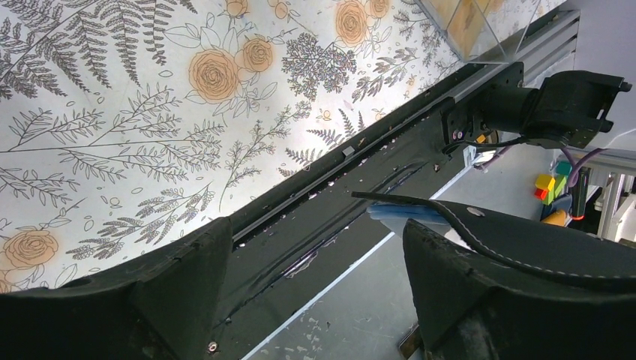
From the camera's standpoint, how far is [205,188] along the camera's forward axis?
274 mm

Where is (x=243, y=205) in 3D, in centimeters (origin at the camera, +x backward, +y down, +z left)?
(-29.9, 2.1, 7.1)

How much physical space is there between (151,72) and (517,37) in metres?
0.519

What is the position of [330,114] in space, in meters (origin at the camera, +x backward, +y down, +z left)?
(-0.328, -0.070, -0.011)

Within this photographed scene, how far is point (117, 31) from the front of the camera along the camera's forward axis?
210 mm

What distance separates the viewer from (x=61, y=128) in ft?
0.679

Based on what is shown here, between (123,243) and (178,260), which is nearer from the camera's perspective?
(178,260)

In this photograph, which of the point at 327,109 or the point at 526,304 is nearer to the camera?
the point at 526,304

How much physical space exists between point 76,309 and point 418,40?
15.74 inches

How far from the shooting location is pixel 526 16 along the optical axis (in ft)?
1.614

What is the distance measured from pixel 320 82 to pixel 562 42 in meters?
0.546

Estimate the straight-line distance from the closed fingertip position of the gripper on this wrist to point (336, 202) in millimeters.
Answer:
217

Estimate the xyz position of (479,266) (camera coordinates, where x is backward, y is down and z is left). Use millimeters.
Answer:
(-88, 23, -44)

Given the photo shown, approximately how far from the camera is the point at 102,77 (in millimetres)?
212

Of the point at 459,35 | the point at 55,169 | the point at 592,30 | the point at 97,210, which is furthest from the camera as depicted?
the point at 592,30

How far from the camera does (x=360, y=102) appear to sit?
347mm

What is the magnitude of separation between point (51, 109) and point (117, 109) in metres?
0.036

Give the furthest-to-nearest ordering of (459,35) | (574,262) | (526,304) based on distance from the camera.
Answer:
(459,35), (574,262), (526,304)

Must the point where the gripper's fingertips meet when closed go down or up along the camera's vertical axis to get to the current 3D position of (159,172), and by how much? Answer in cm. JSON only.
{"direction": "up", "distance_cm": 2.8}

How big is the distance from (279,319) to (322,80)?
0.260 m

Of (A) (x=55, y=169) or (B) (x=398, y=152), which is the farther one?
(B) (x=398, y=152)

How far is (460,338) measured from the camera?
0.088 meters

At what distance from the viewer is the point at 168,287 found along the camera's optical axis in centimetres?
8.8

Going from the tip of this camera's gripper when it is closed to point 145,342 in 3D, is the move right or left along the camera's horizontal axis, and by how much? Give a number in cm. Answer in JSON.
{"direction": "left", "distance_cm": 4.0}

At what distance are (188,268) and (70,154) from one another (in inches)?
6.88

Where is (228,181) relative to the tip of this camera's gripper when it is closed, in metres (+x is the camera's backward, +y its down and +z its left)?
(-0.135, -0.021, 0.078)

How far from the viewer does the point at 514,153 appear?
58.7 cm
